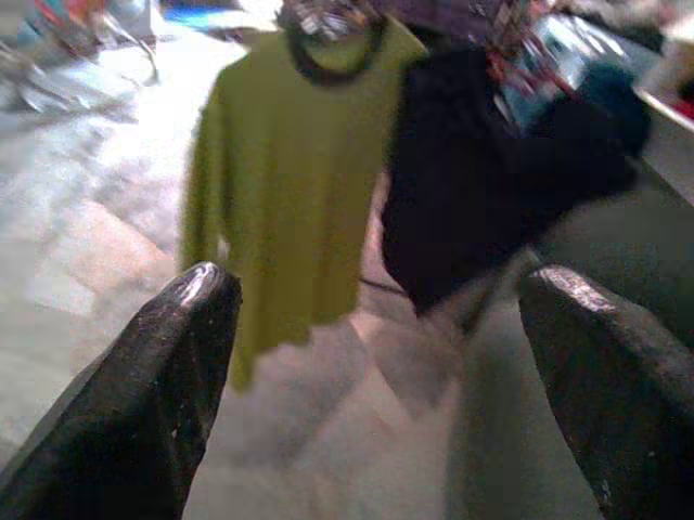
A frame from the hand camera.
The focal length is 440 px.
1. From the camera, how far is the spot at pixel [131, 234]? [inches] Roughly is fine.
I'd say 47 in.
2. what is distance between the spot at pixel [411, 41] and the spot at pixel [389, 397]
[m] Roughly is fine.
The distance is about 0.72 m.
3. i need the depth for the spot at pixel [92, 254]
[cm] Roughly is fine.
I'd estimate 111 cm.
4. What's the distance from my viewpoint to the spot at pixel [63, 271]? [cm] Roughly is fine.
Close to 105 cm.
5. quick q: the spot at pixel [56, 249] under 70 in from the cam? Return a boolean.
true
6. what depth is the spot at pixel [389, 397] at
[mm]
About 982 mm.
